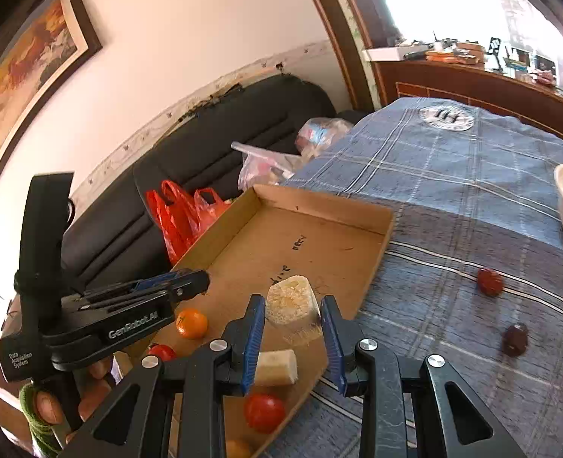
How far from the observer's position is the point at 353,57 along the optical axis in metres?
1.00

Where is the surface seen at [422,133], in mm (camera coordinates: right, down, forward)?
(257, -182, 346)

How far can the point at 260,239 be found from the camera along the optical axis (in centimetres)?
29.6

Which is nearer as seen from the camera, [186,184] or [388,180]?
[388,180]

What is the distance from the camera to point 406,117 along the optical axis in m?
0.40

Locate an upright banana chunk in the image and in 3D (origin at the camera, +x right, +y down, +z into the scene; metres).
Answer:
[291,303], at (0.005, 0.038, 0.117)

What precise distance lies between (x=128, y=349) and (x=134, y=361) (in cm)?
1.7

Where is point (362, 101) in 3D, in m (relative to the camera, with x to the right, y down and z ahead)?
(0.472, -0.769, 1.171)

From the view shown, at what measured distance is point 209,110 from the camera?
1015 mm

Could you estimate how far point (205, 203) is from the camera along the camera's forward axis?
0.77 metres

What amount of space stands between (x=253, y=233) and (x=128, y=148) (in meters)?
1.15

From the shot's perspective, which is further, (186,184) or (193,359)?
(186,184)

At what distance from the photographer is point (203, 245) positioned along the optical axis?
0.949ft

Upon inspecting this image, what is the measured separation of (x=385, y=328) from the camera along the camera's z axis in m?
0.17

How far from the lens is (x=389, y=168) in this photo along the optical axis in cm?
31.4

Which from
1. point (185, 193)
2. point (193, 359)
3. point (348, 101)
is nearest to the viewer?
point (193, 359)

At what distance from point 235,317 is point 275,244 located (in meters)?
0.10

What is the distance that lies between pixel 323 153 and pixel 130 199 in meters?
0.95
